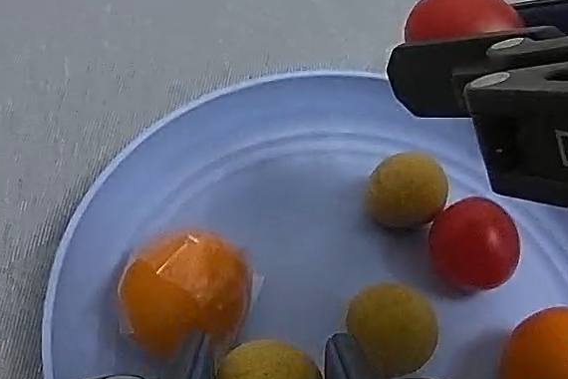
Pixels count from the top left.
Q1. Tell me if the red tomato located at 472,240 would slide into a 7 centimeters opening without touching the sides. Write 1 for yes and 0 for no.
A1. 1

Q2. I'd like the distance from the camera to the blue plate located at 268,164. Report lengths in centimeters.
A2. Approximately 26.6 centimeters.

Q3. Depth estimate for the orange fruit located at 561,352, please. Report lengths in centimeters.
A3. Close to 21.0 centimeters.

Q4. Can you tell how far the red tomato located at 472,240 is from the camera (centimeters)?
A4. Roughly 24.0 centimeters.

